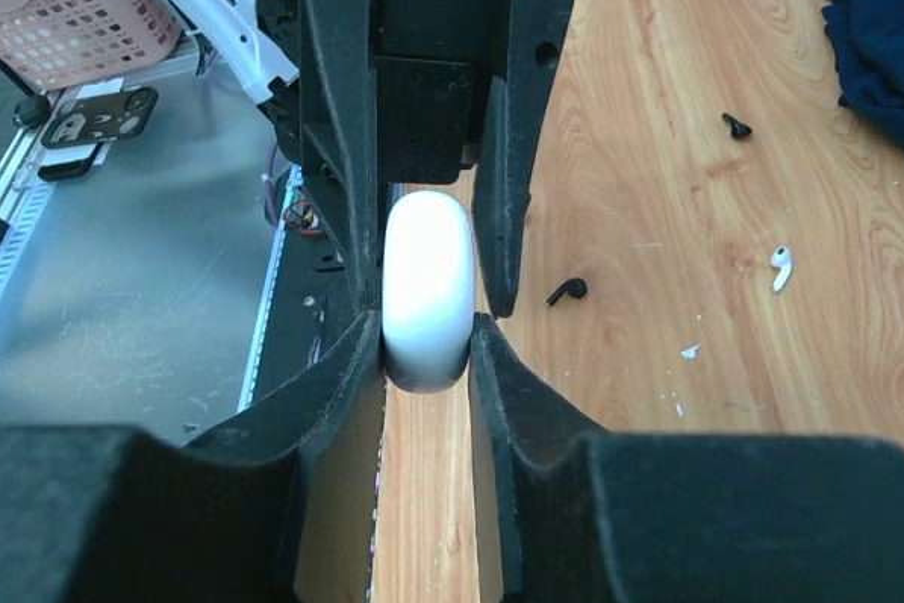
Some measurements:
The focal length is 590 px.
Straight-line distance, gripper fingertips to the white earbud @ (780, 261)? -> About 36.4 cm.
